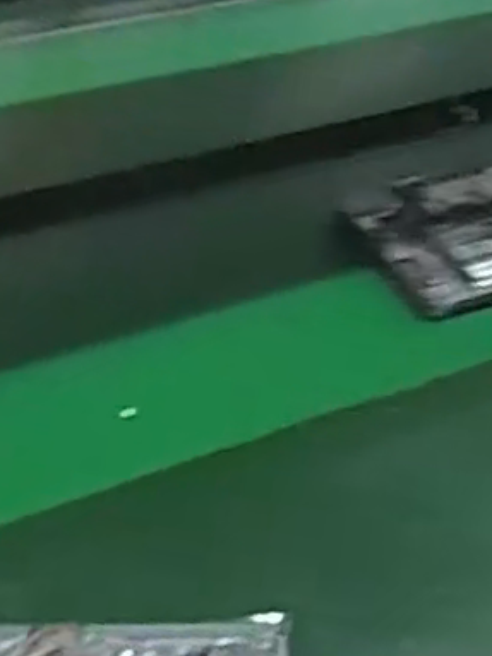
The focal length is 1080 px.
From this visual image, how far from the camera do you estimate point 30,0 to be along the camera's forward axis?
50.67 inches

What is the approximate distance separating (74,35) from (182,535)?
0.853 meters

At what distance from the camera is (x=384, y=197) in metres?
0.899

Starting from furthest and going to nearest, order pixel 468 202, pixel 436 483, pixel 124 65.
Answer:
pixel 124 65 > pixel 468 202 > pixel 436 483

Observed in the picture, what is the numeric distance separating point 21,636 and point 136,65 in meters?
0.932

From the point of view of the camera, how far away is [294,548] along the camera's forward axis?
0.630 metres

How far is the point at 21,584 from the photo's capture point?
1.996ft

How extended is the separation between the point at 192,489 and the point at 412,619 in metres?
0.147

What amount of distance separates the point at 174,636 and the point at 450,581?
0.164 m

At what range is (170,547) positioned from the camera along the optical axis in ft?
2.069

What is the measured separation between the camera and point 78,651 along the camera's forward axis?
0.547 m

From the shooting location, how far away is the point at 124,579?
24.33 inches

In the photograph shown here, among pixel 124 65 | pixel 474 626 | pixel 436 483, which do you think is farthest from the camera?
pixel 124 65

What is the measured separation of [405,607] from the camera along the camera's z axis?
60.8cm

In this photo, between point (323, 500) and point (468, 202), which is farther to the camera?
point (468, 202)

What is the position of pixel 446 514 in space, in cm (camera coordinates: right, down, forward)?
(11.9, 11.1, 64.5)

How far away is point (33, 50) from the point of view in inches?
51.60

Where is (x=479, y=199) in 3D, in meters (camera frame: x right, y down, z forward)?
(0.190, -0.105, 0.889)

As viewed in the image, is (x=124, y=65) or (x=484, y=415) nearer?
(x=484, y=415)

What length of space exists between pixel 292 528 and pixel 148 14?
2.843 ft

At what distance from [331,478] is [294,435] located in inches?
1.45

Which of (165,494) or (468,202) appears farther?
(468,202)

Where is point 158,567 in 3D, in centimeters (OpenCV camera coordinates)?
(-5.0, 13.8, 62.4)
